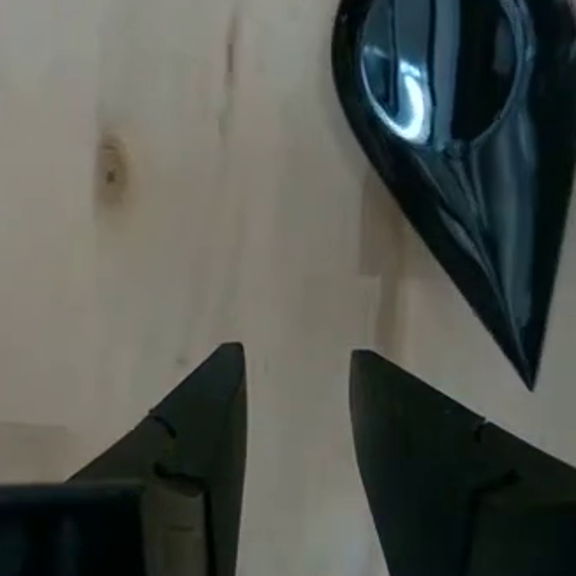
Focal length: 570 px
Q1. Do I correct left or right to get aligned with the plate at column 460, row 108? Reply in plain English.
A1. Should be right.

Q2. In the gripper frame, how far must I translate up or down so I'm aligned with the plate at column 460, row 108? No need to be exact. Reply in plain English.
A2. 0.05 m up in the tool frame.

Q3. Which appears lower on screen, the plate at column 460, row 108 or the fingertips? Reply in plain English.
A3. In the photo, the fingertips appear lower than the plate at column 460, row 108.

